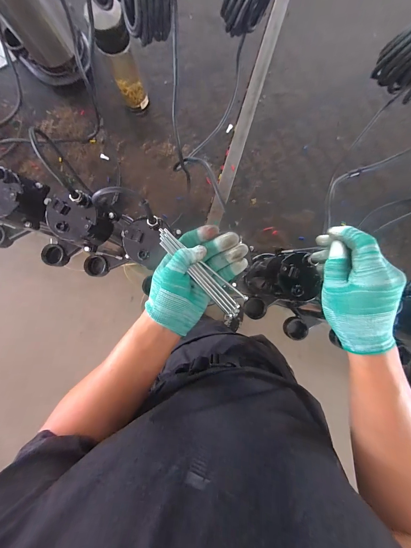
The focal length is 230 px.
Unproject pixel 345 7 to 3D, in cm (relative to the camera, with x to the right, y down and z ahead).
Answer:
(37.6, -71.7, 61.3)

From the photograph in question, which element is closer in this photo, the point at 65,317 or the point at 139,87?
the point at 139,87

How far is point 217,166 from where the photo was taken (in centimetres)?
61.8

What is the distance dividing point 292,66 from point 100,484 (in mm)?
902

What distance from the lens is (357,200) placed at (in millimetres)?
614

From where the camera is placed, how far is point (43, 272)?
167.6 centimetres

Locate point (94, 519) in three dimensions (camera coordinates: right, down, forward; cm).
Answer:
(-8.1, 17.9, 16.7)

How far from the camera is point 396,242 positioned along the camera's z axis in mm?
674

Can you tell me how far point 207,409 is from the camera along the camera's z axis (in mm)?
269

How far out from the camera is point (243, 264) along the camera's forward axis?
32.5cm

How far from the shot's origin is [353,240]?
0.857 ft

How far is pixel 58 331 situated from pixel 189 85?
208.3 cm

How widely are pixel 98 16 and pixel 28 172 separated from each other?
1.251 ft

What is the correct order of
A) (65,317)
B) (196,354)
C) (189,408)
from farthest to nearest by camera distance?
(65,317) → (196,354) → (189,408)

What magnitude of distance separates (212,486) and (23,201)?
49.3cm

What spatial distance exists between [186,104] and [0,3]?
1.305 ft

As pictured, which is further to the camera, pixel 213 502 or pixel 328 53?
pixel 328 53

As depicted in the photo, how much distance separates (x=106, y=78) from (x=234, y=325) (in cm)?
114.6

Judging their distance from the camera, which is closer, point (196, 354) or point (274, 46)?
point (196, 354)

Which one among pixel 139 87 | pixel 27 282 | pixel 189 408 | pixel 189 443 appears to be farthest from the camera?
pixel 27 282

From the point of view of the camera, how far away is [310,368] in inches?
52.48

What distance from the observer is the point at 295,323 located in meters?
0.618

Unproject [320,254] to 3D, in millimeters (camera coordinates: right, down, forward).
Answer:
(165, -28, 328)
